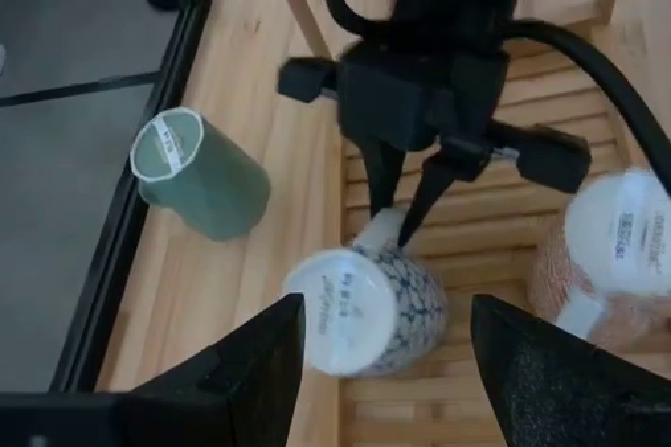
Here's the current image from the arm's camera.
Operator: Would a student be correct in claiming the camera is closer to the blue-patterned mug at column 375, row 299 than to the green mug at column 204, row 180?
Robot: Yes
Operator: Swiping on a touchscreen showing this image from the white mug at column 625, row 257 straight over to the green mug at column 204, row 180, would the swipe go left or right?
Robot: Left
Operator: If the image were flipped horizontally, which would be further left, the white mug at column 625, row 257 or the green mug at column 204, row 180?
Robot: The white mug
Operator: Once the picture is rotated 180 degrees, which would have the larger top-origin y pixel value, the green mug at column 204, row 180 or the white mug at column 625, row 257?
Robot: The green mug
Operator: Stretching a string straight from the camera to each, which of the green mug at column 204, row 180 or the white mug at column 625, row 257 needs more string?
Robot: The green mug
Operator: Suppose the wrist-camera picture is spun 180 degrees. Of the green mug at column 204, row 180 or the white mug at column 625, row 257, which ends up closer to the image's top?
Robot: The white mug
